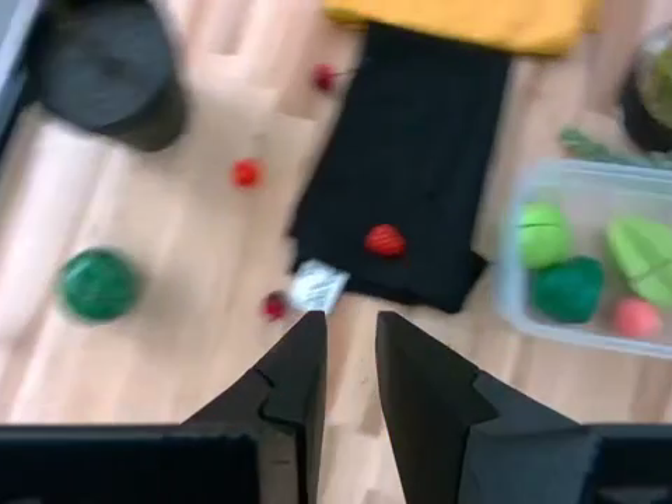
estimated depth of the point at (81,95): 33 centimetres.
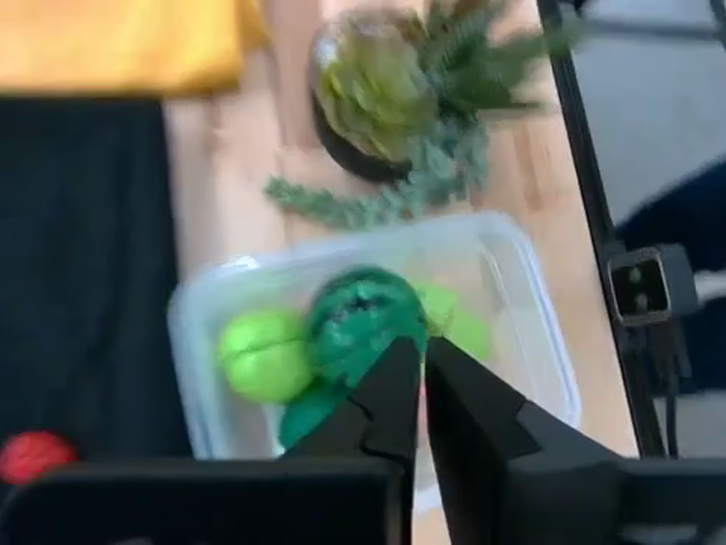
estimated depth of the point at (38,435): 24 centimetres.
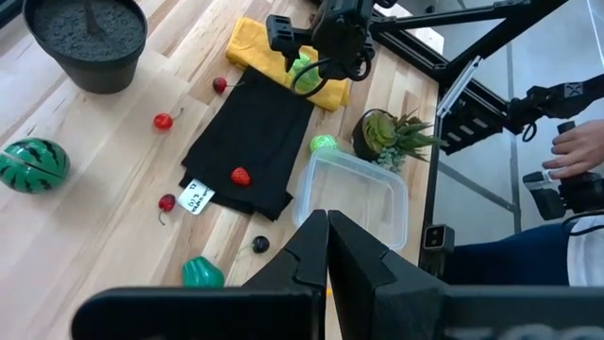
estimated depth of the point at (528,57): 277 centimetres.
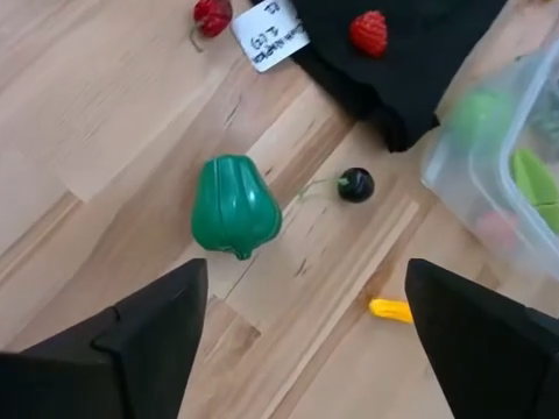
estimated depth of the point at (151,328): 7 centimetres.
